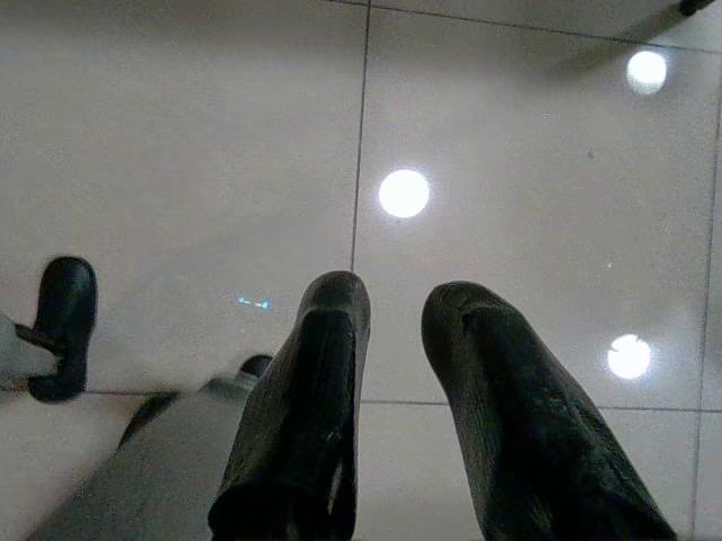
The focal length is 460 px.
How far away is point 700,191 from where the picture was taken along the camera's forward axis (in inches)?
27.64

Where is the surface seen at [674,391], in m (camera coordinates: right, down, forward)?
(0.474, 0.192, 0.690)

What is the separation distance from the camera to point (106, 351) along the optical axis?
1.904 ft

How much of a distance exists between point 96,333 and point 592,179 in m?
0.725

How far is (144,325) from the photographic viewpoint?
1.917 ft

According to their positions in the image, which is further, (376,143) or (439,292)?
(376,143)

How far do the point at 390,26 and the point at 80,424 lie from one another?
684 mm

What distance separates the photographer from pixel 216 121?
607 millimetres

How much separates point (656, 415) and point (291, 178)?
643mm

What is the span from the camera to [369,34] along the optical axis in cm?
64.0

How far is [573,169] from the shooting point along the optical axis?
0.680 m

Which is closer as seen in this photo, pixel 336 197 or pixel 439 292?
pixel 439 292

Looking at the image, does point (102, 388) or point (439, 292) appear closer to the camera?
point (439, 292)

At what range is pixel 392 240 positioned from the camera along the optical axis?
637 millimetres

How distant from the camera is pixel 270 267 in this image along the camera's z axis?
0.614m

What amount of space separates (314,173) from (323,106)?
0.094m

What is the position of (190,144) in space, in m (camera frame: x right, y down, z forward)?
(-0.226, -0.159, 0.602)

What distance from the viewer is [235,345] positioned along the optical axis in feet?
1.992

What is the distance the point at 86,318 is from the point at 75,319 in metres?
0.012

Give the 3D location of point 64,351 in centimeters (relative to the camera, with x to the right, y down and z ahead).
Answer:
(-37.2, 10.8, 57.0)

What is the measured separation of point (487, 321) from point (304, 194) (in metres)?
0.567
